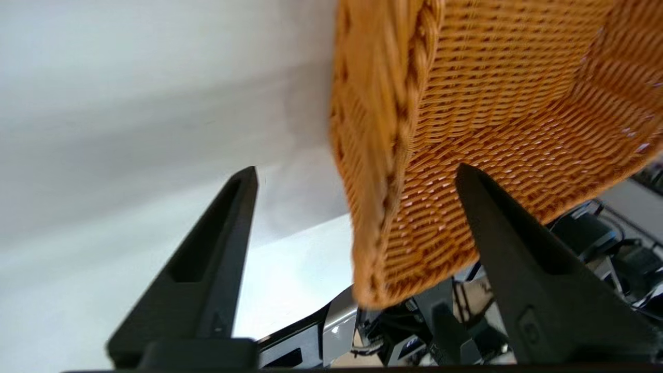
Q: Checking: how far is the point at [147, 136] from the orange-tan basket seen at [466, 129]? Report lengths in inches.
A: Approximately 8.3 inches.
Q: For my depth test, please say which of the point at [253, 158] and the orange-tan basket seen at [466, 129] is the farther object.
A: Farther: the orange-tan basket seen at [466, 129]
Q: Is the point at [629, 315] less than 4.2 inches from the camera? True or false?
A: true
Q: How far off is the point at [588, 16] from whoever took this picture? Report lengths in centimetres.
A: The camera is 23.5 centimetres from the point at [588, 16].
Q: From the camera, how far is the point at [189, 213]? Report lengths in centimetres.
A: Approximately 19.7 centimetres.
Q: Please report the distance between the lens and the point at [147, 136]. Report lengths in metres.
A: Approximately 0.157 metres.
